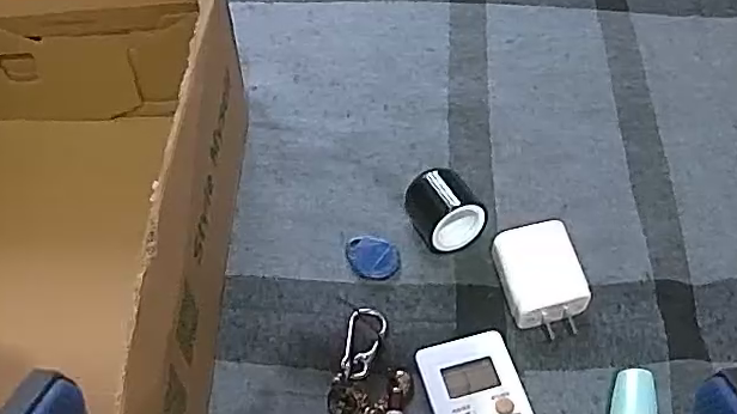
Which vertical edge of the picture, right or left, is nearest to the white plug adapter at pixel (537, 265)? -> right
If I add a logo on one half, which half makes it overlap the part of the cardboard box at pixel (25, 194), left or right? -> left
